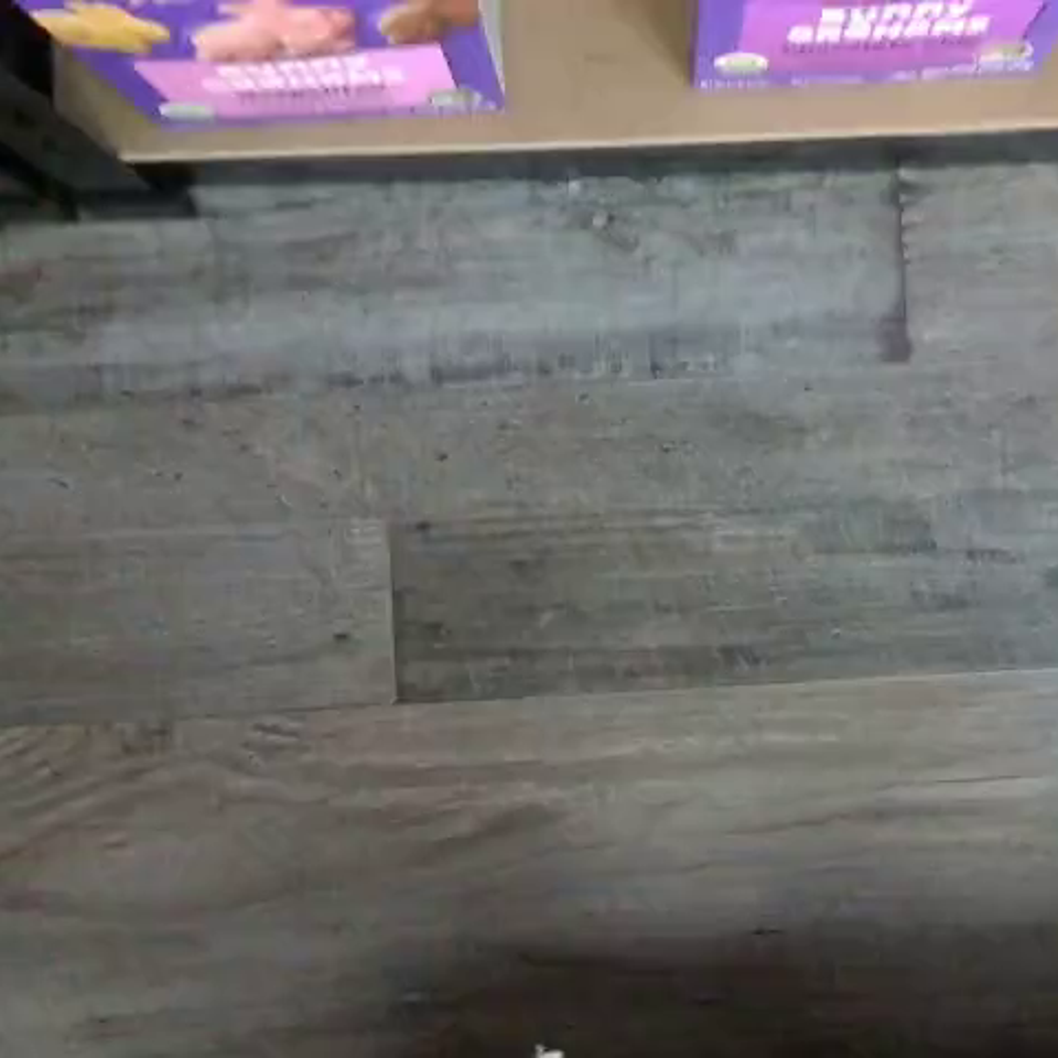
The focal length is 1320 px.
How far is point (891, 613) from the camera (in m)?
0.599
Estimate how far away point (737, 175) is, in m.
0.609
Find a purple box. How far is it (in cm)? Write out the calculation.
Position in the image: (190, 60)
Opposite edges: (87, 63), (499, 63)
Span in pixels = 499 − 87 = 412 px
Physical span ≈ 14.0 cm
Depth = focal length × physical span ÷ span in pixels = 1320 × 14.0 ÷ 412 = 44.9 cm
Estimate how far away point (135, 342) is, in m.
0.609
